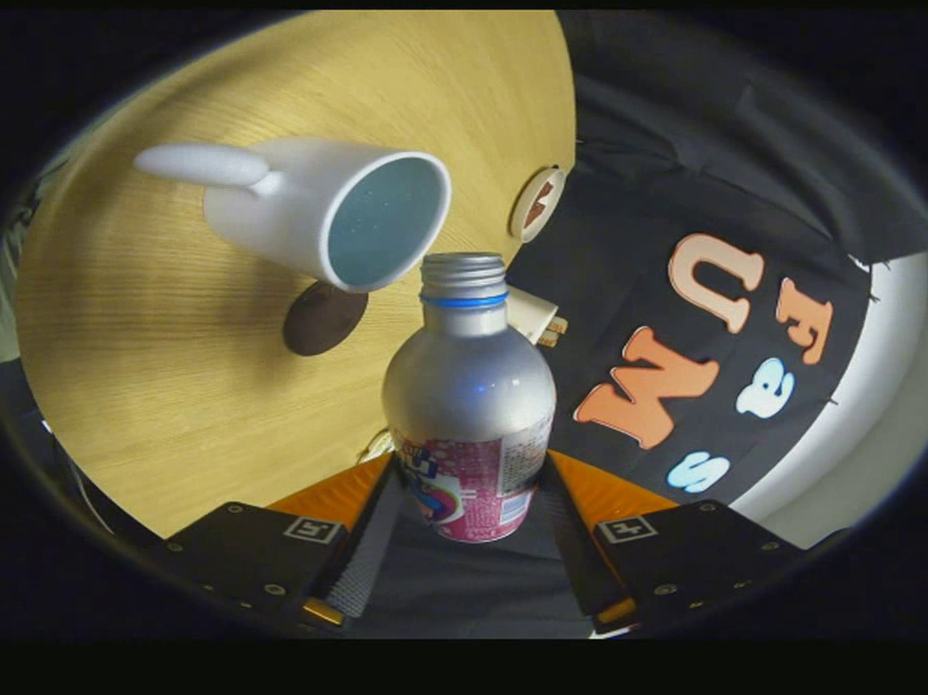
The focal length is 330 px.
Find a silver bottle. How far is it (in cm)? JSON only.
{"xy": [466, 387], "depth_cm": 10.2}
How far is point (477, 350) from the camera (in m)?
0.107
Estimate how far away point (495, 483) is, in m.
0.114
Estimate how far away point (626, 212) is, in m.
0.693
